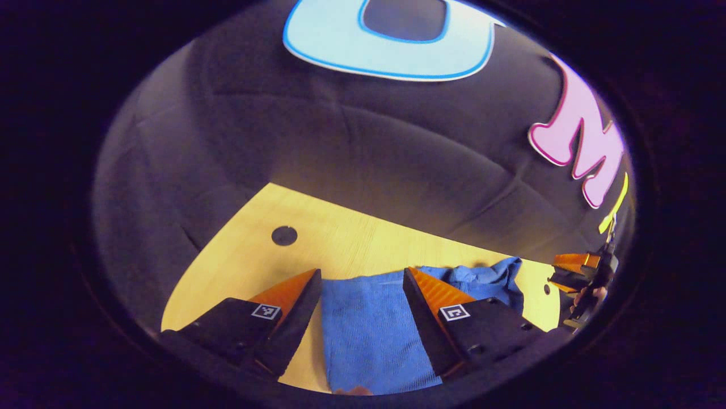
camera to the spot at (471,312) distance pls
6.5 centimeters

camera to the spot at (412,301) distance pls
11.5 centimeters

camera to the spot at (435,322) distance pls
6.9 centimeters

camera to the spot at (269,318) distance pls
6.3 centimeters

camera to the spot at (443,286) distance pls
10.9 centimeters

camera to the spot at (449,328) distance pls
5.7 centimeters

